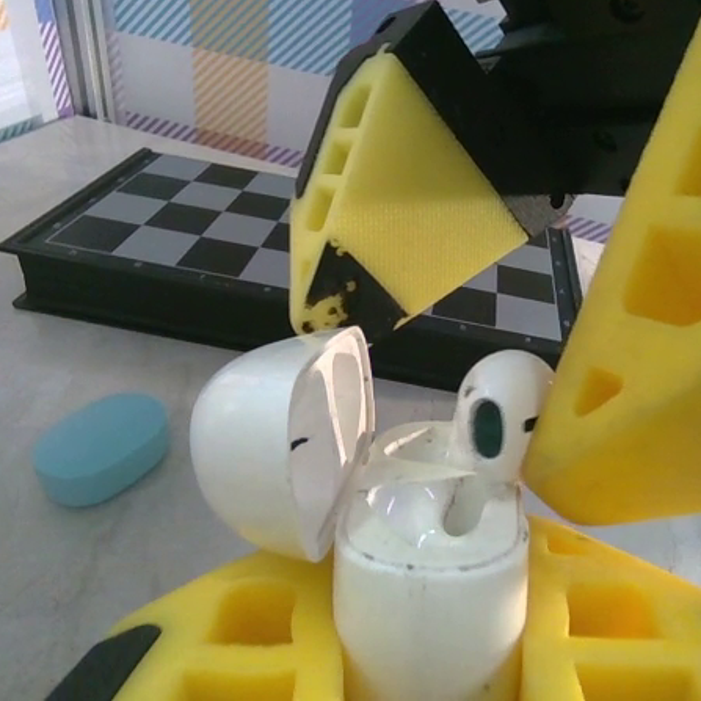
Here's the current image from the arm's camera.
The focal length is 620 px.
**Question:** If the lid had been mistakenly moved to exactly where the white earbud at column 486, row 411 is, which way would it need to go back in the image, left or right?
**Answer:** Left.

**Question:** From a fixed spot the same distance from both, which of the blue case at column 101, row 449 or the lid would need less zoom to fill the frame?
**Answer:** The blue case.

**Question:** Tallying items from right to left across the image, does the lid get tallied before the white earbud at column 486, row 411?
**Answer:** No.

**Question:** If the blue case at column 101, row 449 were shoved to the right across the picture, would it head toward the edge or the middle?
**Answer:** The middle.

